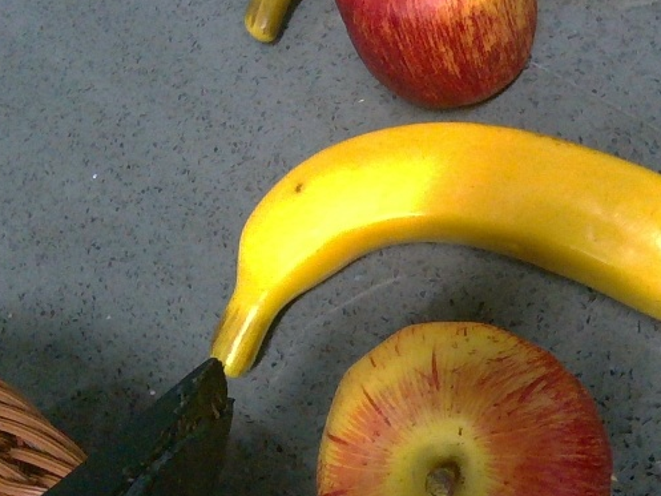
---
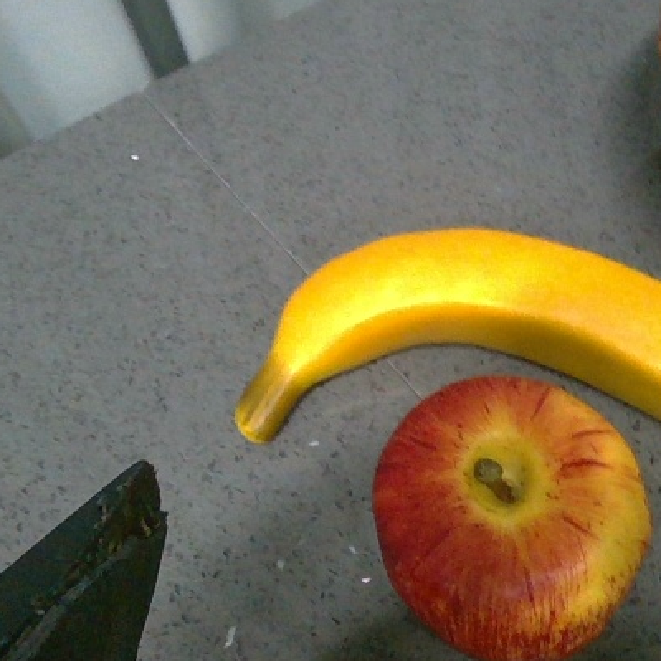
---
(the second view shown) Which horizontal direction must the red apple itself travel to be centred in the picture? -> left
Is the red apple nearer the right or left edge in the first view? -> right
